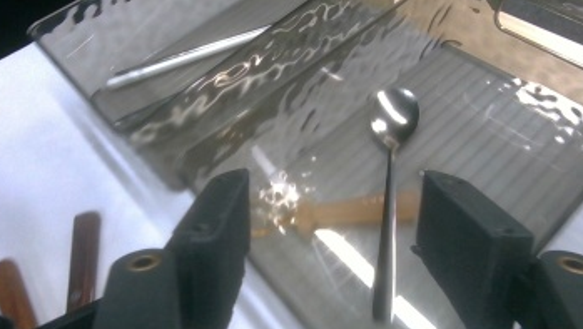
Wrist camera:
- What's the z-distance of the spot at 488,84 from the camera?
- 28.9 cm
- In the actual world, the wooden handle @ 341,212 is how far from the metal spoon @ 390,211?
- 3.1 cm
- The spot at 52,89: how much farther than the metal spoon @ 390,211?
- 12.8 cm
